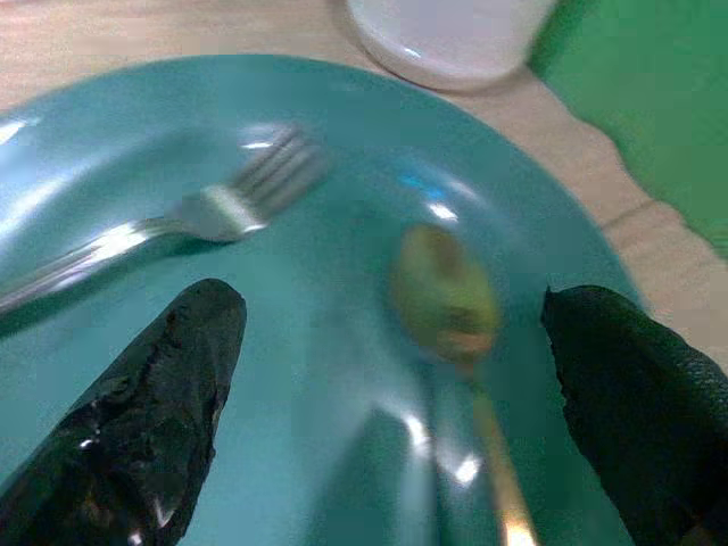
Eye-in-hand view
- Check: the surface at (683,411) nearer than 51 mm to camera?
- No.
- distance camera the spoon @ (449,302)
- Somewhere near 156 mm.
- For this image, determine the depth of the surface at (493,212).
- About 172 mm from the camera.
- Could you estimate how far the surface at (418,501) is from the camera?
- 126 mm.
- Estimate how far from the lens the surface at (589,305) is.
- Roughly 85 mm from the viewpoint.
- Of the two, the surface at (98,270) and the surface at (572,330), which one is farther back?
- The surface at (98,270) is more distant.
- Say the depth of the surface at (117,138).
- 151 mm, roughly.
